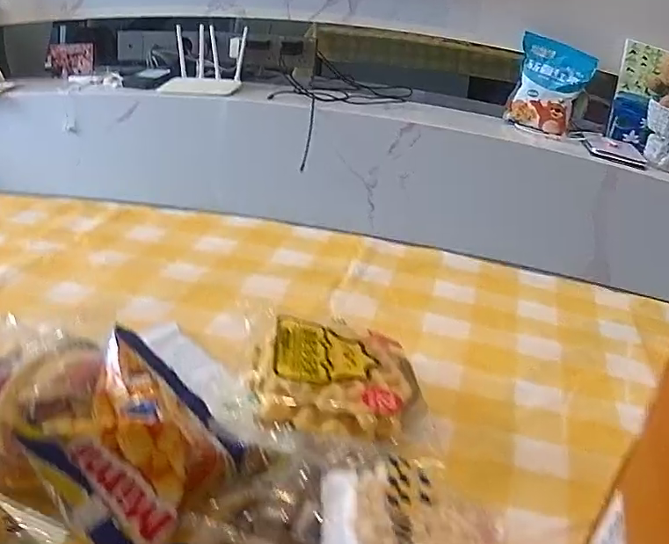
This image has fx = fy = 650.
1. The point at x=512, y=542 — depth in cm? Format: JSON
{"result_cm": 26}
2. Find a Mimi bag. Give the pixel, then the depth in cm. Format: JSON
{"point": [126, 462], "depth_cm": 21}
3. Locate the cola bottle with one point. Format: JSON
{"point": null}
